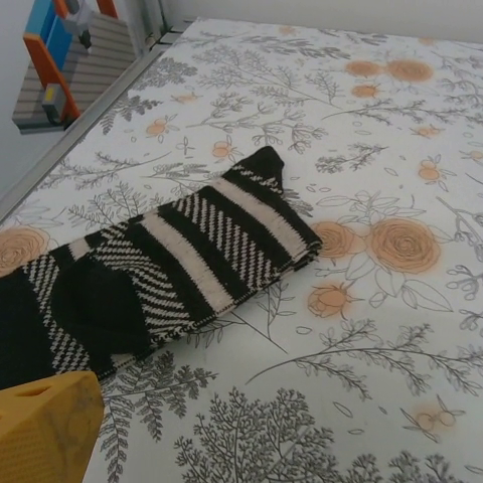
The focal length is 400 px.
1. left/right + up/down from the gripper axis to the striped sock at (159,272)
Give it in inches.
Left by 2.6in; down by 1.1in
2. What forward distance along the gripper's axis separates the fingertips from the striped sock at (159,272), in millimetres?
102mm
